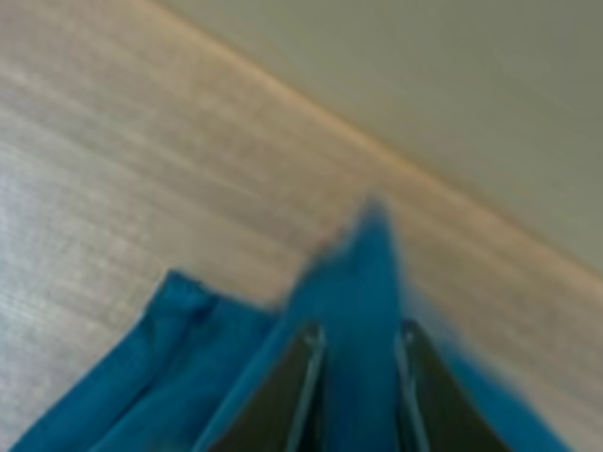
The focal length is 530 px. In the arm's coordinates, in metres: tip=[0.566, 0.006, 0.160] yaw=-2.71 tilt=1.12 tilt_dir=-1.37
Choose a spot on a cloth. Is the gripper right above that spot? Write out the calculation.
Cloth: pixel (163, 393)
Going straight down, the gripper lands at: (183, 447)
Error right in the picture ≈ -0.014 m
Error up in the picture ≈ 0.018 m
Picture right, in the arm's axes = (cos(yaw), sin(yaw)) = (cos(-2.71), sin(-2.71)) = (-0.908, -0.418)
Picture up, in the arm's axes = (-sin(yaw), cos(yaw)) = (0.418, -0.908)
Move = error right · picture right + error up · picture up = -0.014 · (-0.908, -0.418) + 0.018 · (0.418, -0.908) = (0.020, -0.010) m
Target = tip + move = (0.566, 0.006) + (0.020, -0.010) = (0.586, -0.004) m
Distance to move = √(0.020² + (-0.010)²) = 0.022 m
Lined up (within 0.02 m)? 0.022 ≥ 0.02, so no
